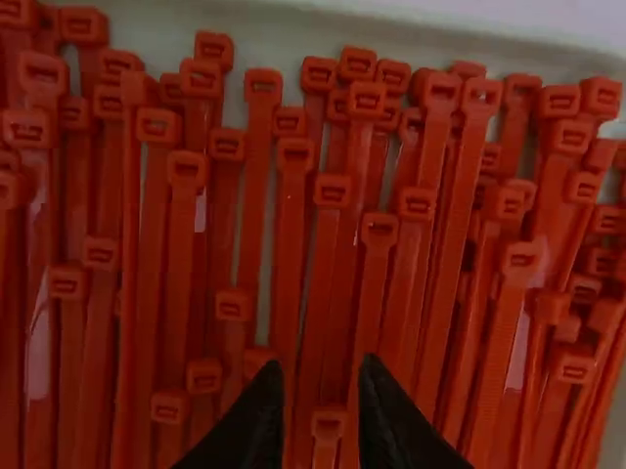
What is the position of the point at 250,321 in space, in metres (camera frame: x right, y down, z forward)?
(-0.020, 0.023, 0.106)

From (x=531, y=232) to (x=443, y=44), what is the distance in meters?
0.06

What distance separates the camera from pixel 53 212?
0.311ft

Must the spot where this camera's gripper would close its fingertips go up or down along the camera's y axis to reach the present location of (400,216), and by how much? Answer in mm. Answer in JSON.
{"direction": "up", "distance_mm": 40}

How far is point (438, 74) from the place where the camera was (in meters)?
0.10

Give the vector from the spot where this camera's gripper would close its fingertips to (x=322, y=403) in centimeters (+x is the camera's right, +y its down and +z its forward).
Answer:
(0.0, 1.2, 1.3)

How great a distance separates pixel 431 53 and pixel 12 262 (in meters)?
0.12

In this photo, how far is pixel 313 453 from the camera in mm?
109

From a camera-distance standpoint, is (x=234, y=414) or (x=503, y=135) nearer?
(x=234, y=414)

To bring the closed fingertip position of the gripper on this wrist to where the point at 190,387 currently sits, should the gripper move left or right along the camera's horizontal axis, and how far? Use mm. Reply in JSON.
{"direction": "left", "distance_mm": 36}

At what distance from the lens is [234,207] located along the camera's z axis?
0.333 feet

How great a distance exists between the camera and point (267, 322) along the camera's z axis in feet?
0.35

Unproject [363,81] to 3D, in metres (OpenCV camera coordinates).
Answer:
(0.010, -0.039, 0.095)

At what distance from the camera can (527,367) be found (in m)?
0.11

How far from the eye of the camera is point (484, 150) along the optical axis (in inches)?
4.07

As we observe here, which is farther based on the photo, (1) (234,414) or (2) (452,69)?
(2) (452,69)

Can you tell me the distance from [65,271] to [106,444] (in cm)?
5.0

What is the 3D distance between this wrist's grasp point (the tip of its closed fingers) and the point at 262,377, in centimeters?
1.6

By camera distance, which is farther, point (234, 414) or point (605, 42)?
point (605, 42)

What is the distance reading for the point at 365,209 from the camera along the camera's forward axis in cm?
10.4

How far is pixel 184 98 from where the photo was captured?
97 millimetres

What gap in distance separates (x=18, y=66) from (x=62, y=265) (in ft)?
0.16

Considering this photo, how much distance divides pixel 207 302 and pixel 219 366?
0.059 ft

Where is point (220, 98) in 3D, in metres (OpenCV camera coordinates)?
(-0.026, -0.036, 0.097)
